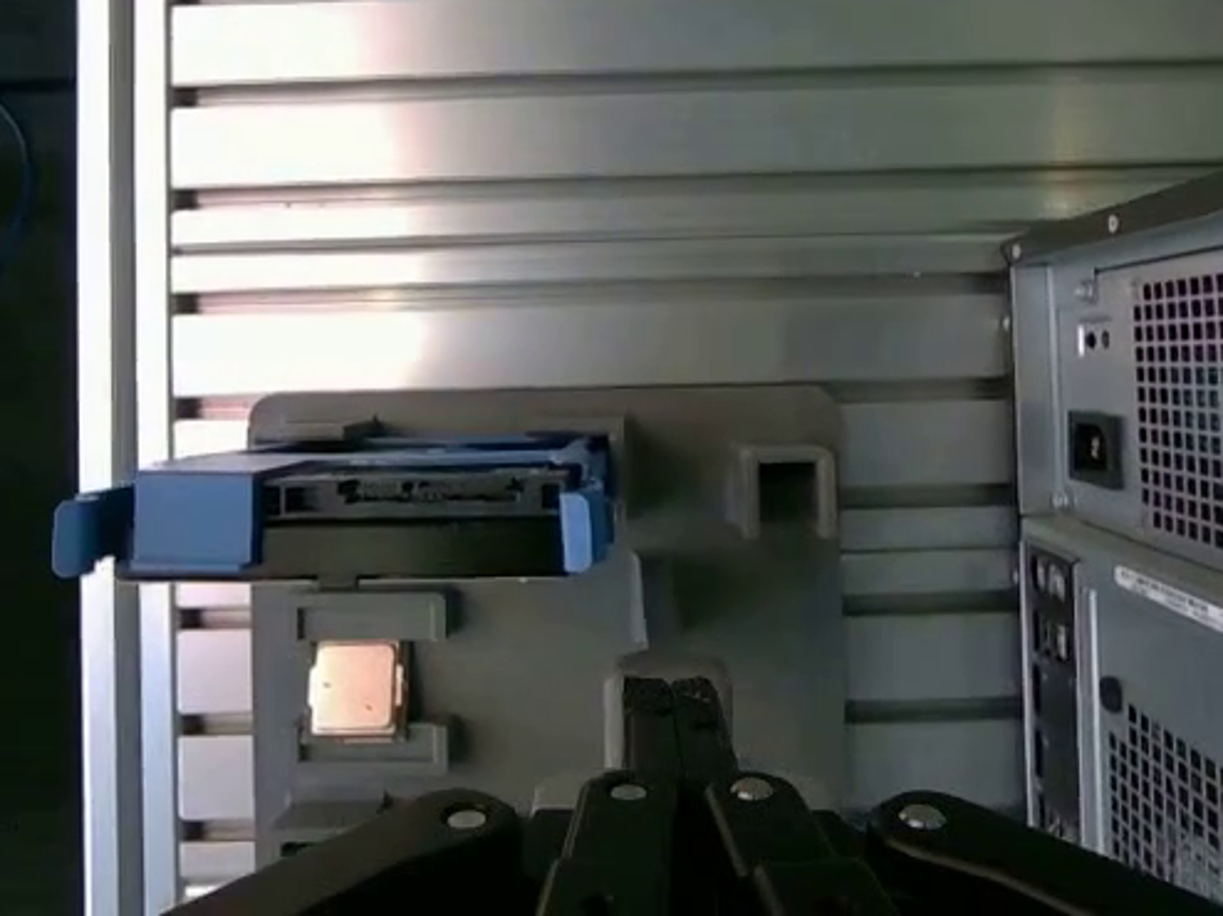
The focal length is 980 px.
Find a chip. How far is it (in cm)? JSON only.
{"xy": [347, 689], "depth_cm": 34.7}
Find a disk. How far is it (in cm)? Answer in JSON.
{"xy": [355, 503], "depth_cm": 21.3}
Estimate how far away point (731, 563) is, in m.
0.357
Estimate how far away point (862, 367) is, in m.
0.364
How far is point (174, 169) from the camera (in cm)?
37.2
